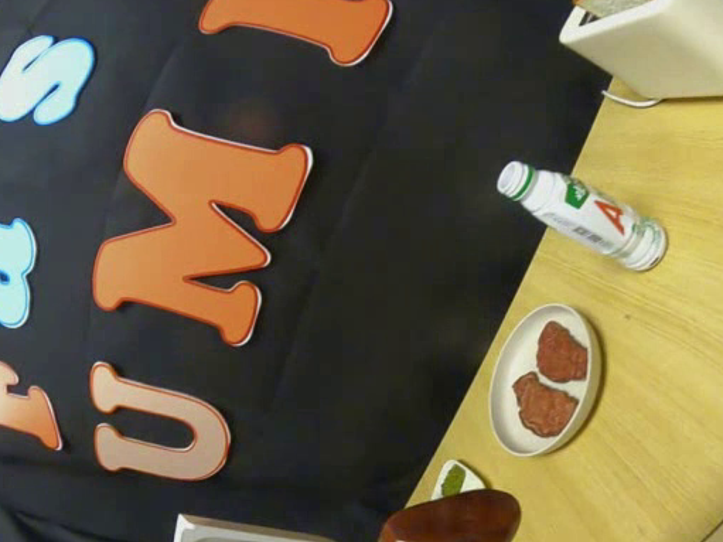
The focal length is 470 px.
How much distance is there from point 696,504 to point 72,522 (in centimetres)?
128.6

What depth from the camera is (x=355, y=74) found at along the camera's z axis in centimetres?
62.0

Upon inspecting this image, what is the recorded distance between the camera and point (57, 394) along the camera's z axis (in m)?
0.73

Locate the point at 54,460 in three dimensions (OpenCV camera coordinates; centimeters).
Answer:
(-72.6, 43.6, 78.2)

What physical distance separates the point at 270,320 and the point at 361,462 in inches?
14.96

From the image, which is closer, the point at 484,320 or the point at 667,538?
the point at 667,538

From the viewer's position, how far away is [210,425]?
777 millimetres

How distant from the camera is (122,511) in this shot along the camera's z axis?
0.83m

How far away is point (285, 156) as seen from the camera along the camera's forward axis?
2.124 ft

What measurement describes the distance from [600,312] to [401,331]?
1.135 feet

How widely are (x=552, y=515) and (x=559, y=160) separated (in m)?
0.59

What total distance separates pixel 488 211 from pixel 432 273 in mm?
143

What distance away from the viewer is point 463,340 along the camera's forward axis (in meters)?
0.75

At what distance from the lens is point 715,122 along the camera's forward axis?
356 millimetres

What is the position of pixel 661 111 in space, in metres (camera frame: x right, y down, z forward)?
(0.358, -0.251, 0.450)

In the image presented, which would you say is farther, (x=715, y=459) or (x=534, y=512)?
(x=534, y=512)

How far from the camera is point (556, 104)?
0.64m

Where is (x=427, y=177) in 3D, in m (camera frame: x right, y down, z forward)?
(0.096, -0.161, 0.669)

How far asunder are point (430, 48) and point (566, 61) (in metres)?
0.22

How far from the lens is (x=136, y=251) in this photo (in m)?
0.67

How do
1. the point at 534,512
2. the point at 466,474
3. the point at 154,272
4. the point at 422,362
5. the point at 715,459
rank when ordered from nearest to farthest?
the point at 715,459 → the point at 534,512 → the point at 466,474 → the point at 154,272 → the point at 422,362

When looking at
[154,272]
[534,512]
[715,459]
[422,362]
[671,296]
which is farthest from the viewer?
[422,362]

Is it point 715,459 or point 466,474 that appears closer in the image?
point 715,459
